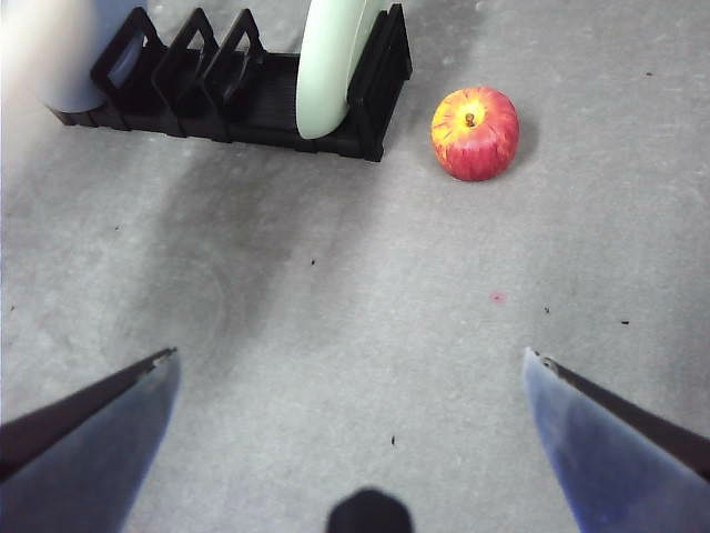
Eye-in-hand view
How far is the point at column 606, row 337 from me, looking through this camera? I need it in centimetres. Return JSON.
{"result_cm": 35.5}

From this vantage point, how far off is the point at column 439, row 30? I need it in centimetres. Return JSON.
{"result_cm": 53.5}

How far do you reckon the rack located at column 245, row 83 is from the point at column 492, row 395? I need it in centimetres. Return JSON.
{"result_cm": 40.2}

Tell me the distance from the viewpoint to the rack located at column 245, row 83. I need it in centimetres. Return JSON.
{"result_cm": 53.5}

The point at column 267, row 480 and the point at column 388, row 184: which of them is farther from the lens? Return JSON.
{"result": "point at column 388, row 184"}

